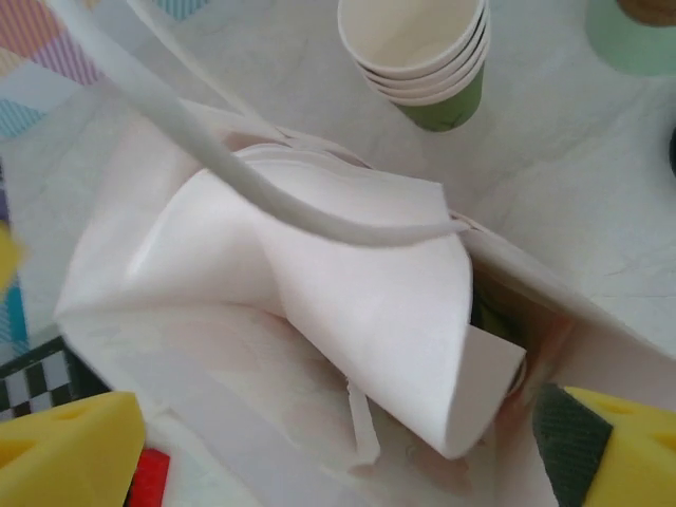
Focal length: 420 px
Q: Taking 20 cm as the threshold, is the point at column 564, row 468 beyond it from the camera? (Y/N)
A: N
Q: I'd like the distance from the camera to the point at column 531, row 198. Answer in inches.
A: 13.9 in
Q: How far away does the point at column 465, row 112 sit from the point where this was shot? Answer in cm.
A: 34.2 cm
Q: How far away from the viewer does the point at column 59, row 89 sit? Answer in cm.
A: 57.4 cm
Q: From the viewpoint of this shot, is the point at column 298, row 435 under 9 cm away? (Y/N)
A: N
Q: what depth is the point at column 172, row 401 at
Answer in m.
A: 0.182 m
